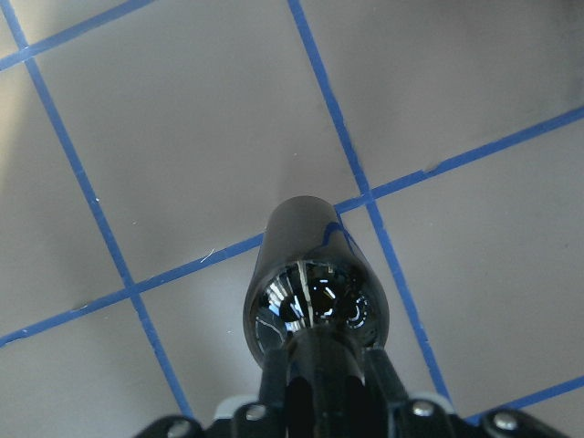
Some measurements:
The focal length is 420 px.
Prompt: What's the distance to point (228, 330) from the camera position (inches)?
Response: approximately 16.0 inches

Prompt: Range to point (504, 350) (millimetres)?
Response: approximately 397 millimetres

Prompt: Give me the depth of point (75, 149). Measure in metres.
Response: approximately 0.392 metres

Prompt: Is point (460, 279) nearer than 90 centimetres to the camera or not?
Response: yep

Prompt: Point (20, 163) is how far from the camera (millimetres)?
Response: approximately 396 millimetres

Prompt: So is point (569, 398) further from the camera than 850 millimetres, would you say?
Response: nope

